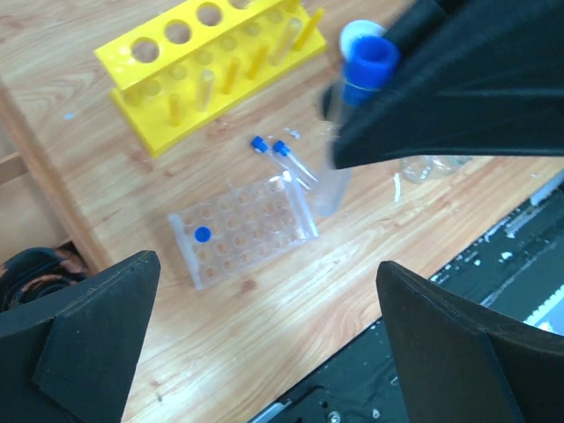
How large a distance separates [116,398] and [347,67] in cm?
11.7

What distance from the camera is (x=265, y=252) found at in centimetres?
40.0

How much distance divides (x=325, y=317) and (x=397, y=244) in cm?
12.1

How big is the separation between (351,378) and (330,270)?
0.395ft

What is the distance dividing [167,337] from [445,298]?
32.8 cm

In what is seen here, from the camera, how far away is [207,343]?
38.1cm

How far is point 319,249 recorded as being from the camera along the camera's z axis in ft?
1.384

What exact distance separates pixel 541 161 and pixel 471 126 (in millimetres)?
491

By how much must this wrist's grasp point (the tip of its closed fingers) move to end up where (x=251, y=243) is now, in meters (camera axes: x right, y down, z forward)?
(-0.025, 0.013, 0.246)

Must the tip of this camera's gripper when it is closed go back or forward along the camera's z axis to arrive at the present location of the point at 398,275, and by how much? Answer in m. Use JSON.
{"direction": "back", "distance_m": 0.023}

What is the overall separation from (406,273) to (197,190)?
30.2cm

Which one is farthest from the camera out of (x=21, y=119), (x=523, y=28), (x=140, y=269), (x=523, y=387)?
(x=21, y=119)

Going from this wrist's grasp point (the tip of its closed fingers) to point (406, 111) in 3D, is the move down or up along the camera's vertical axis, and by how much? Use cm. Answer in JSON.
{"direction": "up", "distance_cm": 4.8}

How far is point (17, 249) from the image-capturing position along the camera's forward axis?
0.340 metres

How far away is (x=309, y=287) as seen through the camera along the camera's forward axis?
1.360ft

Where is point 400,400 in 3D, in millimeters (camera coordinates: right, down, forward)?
(132, 211, 424)

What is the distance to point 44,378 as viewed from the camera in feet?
0.241

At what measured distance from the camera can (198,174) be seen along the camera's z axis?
1.295ft

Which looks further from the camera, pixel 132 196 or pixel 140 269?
pixel 132 196

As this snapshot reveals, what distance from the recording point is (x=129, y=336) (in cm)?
11.8

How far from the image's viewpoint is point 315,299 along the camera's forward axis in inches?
16.35

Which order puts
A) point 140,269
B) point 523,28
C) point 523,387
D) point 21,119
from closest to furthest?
point 523,387 < point 523,28 < point 140,269 < point 21,119

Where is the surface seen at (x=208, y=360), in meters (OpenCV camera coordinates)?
(-0.075, 0.151, 0.379)

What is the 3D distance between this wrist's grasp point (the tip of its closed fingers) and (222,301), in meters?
0.257

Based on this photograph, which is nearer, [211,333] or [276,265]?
[211,333]

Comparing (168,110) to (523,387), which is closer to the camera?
(523,387)

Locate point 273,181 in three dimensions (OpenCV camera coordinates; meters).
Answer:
(-0.009, -0.032, 0.407)
